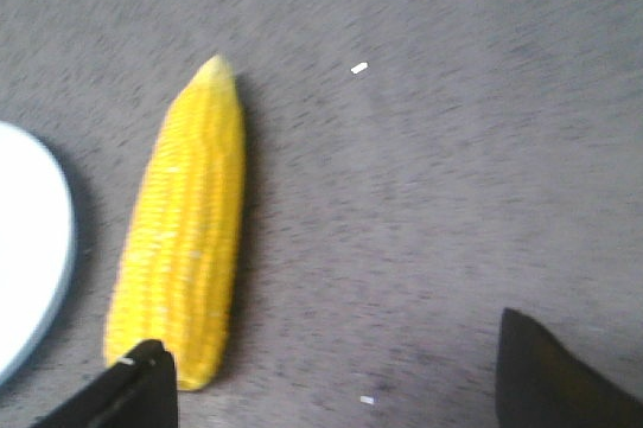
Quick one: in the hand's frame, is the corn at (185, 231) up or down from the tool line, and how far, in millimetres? Down 28 mm.
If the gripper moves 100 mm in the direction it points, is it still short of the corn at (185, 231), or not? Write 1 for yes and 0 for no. 1
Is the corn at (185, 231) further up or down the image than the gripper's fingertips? Up.
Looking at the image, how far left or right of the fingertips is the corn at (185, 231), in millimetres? Left 69 mm.
